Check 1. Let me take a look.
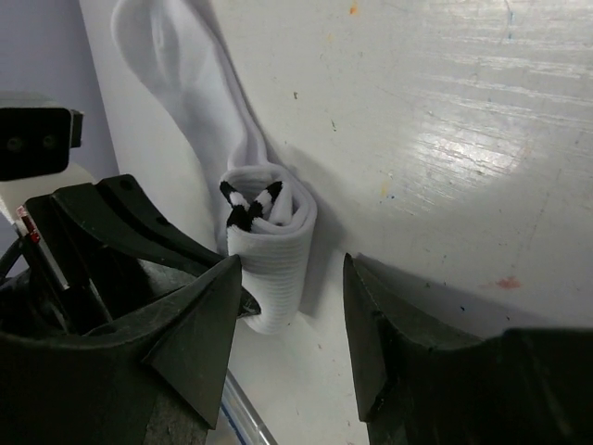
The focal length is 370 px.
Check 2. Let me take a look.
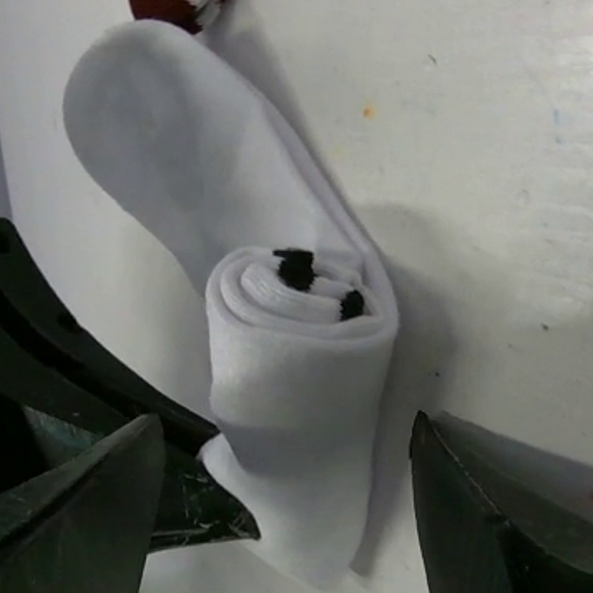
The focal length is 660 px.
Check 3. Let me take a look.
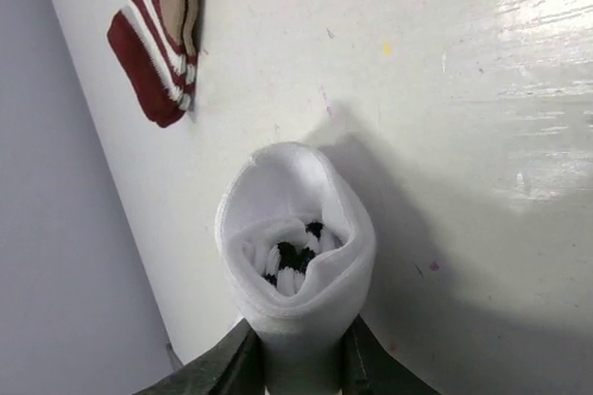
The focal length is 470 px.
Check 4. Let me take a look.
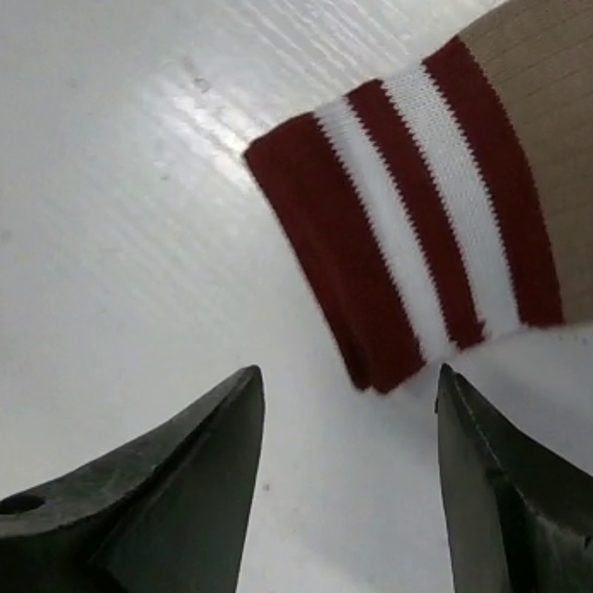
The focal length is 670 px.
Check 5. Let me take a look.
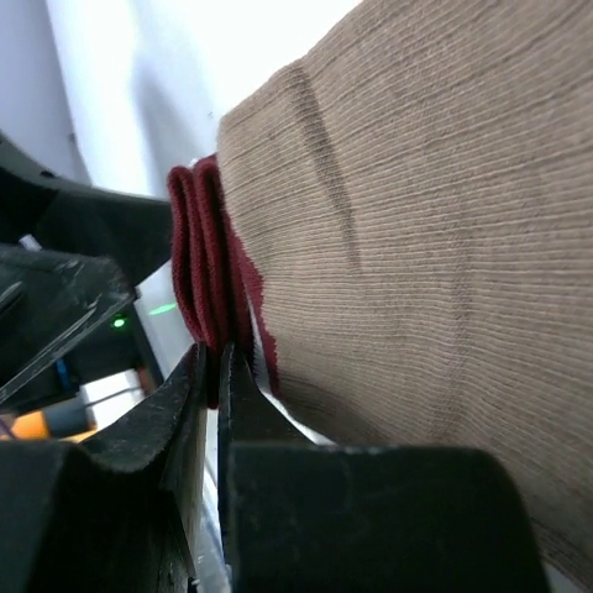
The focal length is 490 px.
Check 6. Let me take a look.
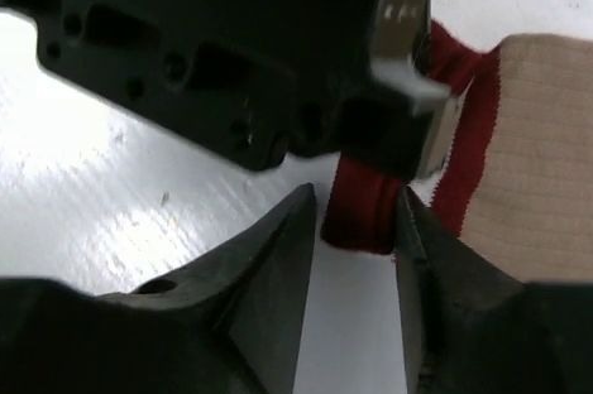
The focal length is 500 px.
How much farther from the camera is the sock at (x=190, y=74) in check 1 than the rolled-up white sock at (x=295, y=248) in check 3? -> 73 mm
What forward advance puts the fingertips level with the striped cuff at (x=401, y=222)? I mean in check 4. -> 43 mm
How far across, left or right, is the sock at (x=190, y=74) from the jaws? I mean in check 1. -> 60 mm to the left
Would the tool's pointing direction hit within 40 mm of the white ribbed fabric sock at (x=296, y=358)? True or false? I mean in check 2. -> true
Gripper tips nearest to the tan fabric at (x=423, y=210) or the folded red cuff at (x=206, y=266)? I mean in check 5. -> the folded red cuff
